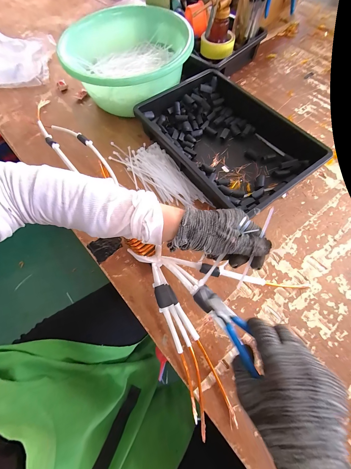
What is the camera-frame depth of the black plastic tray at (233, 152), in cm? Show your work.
Opposite edges: (178, 84), (281, 196)
Real size parallel to the image plane ≈ 35.1 cm
Apparent size = √((281 − 178)² + (196 − 84)²) = 152 px
Focal length ≈ 190 px
Depth = focal length × real size / apparent size = 190 × 35.1 / 152 = 43.9 cm
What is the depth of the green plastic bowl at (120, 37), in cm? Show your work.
Opposite edges: (56, 47), (193, 46)
Real size parallel to the image plane ≈ 35.6 cm
Apparent size = √((193 − 56)² + (47 − 46)²) = 137 px
Depth = focal length × real size / apparent size = 190 × 35.6 / 137 = 49.4 cm
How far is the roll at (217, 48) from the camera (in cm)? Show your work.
Opposite edges: (200, 45), (234, 45)
Real size parallel to the image plane ≈ 9.7 cm
Apparent size = 234 − 200 = 34 px
Depth = focal length × real size / apparent size = 190 × 9.7 / 34 = 54.2 cm
